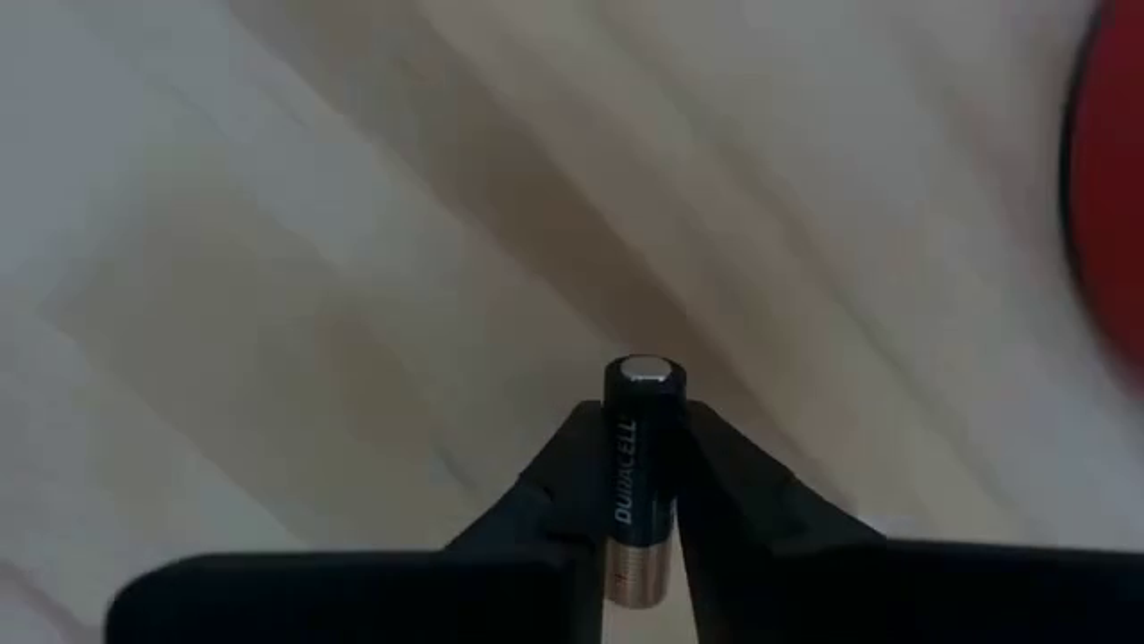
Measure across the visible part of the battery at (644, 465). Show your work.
Actual span ≈ 4.3 cm
Edge pixels: (644, 356), (644, 607)
Apparent span = 607 - 356 = 251 px
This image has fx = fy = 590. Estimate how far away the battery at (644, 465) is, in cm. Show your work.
Depth = focal length × actual span / apparent span = 590 × 4.3 / 251 = 10.1 cm
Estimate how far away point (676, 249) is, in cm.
11.2
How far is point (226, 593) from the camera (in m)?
0.037
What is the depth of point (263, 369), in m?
0.111
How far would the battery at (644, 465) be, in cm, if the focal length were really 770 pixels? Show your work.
Depth = focal length × actual span / apparent span = 770 × 4.3 / 251 = 13.2 cm
